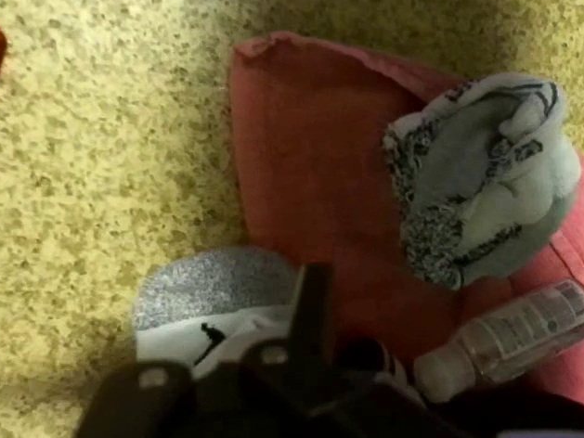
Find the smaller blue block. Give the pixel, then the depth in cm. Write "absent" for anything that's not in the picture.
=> absent
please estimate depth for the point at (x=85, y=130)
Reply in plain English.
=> The point at (x=85, y=130) sits 32.1 cm from the camera.
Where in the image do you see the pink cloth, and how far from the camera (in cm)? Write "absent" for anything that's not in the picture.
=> (x=317, y=170), 32.8 cm
